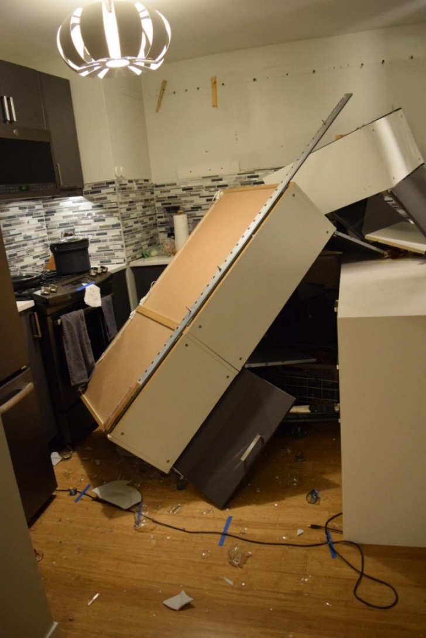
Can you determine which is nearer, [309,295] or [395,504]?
[395,504]

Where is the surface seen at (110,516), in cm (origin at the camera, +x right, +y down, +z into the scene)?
(-48, 93, 224)

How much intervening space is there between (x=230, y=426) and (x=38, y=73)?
2.55 m

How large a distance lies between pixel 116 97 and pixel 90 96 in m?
0.22

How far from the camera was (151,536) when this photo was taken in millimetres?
2086

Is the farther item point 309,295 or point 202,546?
point 309,295

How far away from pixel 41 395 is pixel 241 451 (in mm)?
1186

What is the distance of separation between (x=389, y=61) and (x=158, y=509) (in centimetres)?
343

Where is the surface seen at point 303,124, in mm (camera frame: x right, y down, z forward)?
(710, -1528, 3766)

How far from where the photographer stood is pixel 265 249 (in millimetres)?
2164

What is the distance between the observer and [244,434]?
225 centimetres

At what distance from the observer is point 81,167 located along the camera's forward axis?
11.7ft

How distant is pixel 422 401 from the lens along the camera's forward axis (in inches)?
67.1

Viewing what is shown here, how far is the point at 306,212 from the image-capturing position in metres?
2.23

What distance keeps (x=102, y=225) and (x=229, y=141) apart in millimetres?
1245

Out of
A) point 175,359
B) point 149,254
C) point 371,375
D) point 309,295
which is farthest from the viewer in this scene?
point 149,254

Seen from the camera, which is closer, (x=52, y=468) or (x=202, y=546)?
(x=202, y=546)

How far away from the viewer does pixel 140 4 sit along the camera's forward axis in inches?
73.7

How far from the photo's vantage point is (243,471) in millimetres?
2197

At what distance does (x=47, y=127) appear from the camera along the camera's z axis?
10.5 feet

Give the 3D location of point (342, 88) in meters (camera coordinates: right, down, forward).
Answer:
(0.98, -1.76, 3.65)

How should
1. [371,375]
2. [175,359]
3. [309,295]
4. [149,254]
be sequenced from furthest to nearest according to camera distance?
[149,254]
[309,295]
[175,359]
[371,375]

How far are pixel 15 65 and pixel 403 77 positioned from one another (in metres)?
2.67
